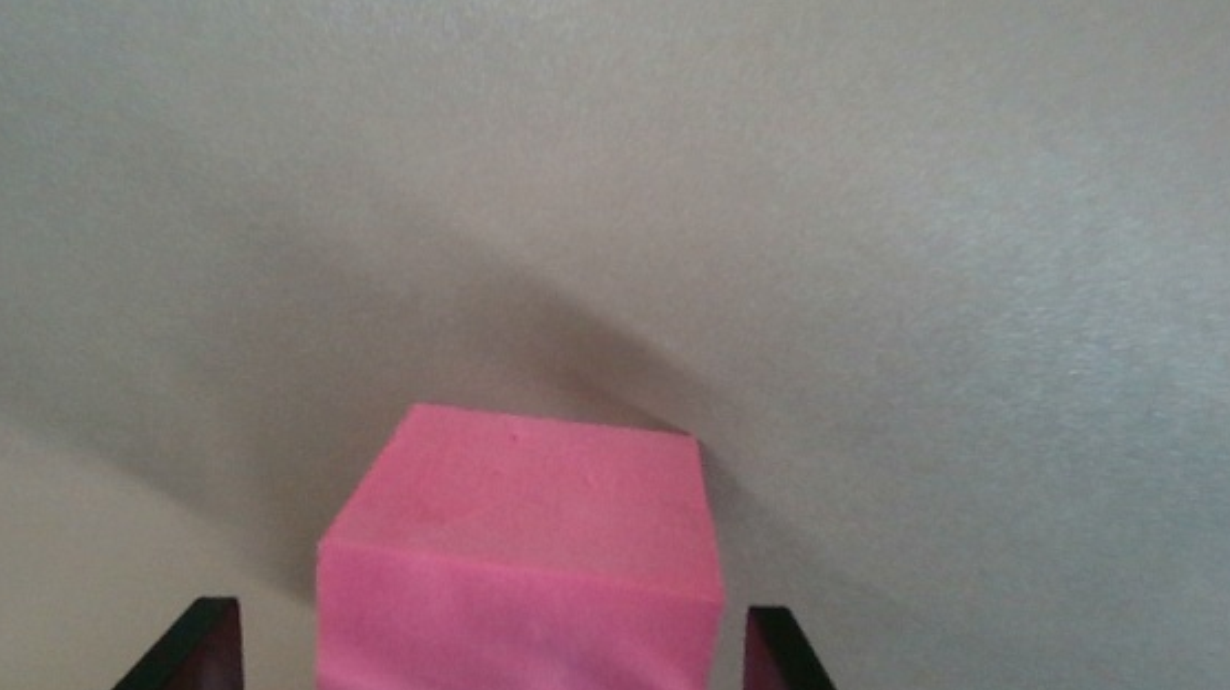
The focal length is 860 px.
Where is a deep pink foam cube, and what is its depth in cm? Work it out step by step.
Pixel: (520, 587)
Edges: (319, 624), (715, 636)
Span in the image = sqrt((715 - 319)**2 + (636 - 624)**2) = 396 px
Real span ~ 5.8 cm
Depth = focal length * real span / span in the image = 860 * 5.8 / 396 = 12.6 cm
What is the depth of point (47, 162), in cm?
17.9
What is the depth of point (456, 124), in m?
0.167
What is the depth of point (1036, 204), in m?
0.159
